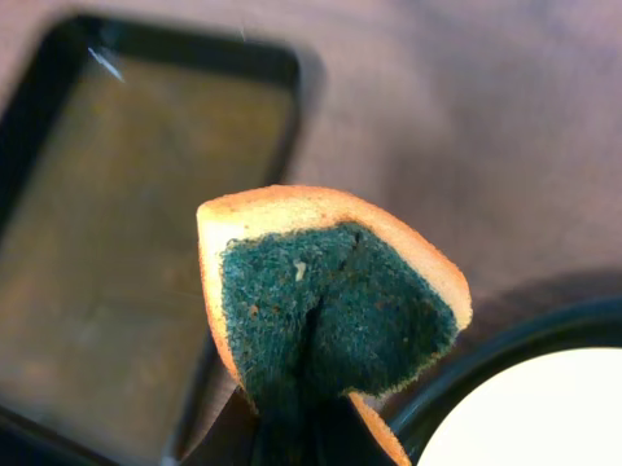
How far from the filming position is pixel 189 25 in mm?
302

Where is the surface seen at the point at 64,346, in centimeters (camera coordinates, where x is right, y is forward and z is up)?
(-15.1, 24.8, -6.9)

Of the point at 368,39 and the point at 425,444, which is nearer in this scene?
the point at 425,444

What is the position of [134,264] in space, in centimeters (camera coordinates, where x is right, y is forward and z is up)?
(-11.0, 25.7, -2.0)

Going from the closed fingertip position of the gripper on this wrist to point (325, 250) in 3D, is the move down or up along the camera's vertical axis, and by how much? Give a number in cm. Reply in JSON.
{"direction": "up", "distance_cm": 3.1}

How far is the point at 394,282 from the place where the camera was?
70 millimetres

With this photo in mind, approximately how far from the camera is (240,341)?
66mm

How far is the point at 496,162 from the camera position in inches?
9.75

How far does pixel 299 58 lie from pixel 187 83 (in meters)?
0.079

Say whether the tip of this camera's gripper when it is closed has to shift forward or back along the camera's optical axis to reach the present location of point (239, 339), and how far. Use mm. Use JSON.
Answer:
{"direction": "back", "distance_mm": 29}

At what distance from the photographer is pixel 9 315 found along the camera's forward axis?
257 mm

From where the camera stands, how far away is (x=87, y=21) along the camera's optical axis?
0.281m

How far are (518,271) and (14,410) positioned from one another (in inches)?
11.91

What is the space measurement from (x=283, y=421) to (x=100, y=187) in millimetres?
252

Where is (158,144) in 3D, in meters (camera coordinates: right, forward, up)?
(-0.102, 0.275, 0.059)

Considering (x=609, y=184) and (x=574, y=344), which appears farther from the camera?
(x=609, y=184)

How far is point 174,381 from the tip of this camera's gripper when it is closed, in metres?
0.166

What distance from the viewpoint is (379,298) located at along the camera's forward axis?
0.070 m

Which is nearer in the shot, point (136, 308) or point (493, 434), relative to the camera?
point (493, 434)

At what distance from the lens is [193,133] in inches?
10.78

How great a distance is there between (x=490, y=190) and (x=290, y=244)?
8.18 inches

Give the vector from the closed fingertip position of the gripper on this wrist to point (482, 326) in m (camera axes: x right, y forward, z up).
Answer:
(0.096, 0.131, -0.016)

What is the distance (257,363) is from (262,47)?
242 mm

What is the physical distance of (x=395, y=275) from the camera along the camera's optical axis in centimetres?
6.9

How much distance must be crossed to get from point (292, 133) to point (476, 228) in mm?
123
